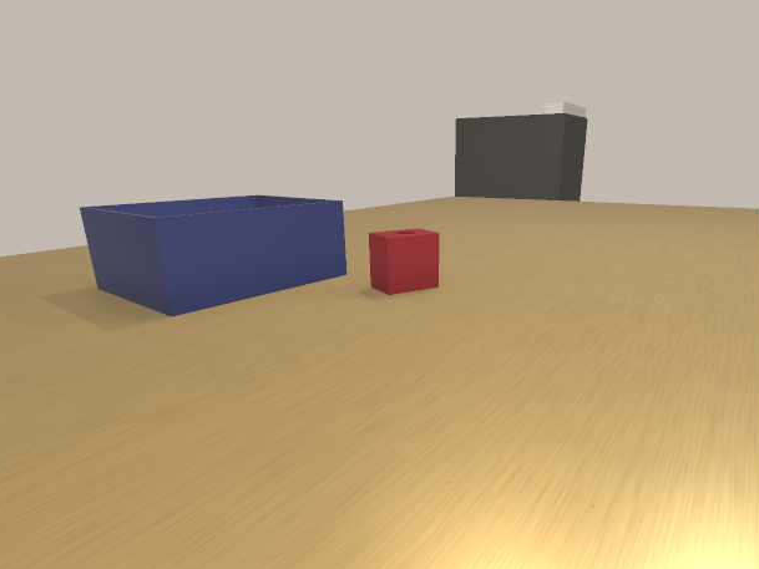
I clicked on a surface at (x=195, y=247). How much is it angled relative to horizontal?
90°.
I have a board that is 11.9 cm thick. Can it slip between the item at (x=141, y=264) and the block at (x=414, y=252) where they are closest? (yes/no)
No.
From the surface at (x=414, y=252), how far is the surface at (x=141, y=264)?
25.0 cm.
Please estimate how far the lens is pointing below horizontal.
14°.
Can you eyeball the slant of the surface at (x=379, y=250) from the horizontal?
90°.
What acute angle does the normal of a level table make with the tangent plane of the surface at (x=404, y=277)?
0°.
